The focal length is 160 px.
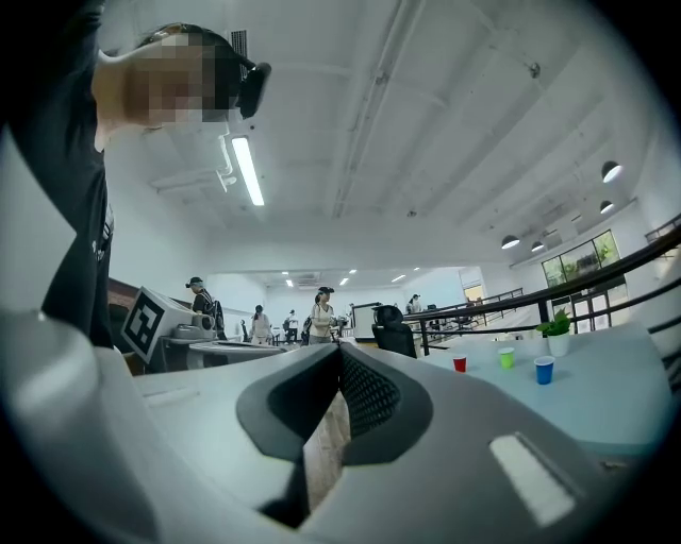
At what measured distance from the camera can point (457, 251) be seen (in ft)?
14.284

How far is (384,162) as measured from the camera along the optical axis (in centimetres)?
258.6

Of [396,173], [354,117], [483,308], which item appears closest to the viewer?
[483,308]

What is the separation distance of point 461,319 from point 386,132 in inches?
200.18

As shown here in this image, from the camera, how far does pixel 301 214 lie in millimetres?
3680

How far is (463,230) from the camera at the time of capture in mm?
4592

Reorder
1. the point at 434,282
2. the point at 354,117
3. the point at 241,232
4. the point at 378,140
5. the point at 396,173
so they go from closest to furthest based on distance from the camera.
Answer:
the point at 354,117 < the point at 378,140 < the point at 396,173 < the point at 241,232 < the point at 434,282

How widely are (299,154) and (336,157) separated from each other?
59.4cm

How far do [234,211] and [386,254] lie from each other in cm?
367.0

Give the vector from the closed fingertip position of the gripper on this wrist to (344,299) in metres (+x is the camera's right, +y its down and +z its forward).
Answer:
(0.124, 1.076, 5.565)

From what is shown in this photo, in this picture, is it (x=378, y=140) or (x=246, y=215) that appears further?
(x=246, y=215)

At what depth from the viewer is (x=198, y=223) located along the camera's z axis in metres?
2.755

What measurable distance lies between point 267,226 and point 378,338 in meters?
3.304

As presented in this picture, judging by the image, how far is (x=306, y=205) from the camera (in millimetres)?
3409

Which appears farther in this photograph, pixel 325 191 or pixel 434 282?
pixel 434 282

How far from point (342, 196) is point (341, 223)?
805 mm

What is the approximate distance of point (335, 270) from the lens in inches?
140.20

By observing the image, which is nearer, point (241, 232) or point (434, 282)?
point (241, 232)

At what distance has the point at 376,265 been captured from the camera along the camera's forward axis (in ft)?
12.380

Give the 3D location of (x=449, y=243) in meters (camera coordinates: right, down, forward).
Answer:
(3.302, -0.721, 4.343)

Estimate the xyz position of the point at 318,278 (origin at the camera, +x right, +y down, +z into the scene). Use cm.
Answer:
(-79.5, 40.8, 570.9)

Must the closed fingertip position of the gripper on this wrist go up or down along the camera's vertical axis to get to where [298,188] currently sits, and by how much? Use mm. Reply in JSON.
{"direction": "up", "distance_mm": 1590}

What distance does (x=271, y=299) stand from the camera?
5.623m

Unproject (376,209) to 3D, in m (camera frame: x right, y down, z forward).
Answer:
(0.885, -1.453, 3.875)

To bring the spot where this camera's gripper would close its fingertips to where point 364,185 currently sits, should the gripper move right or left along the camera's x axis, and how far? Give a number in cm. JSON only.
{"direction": "right", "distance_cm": 49.5}

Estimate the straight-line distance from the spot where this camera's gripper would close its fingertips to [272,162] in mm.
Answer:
2978

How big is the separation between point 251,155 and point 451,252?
5.262m
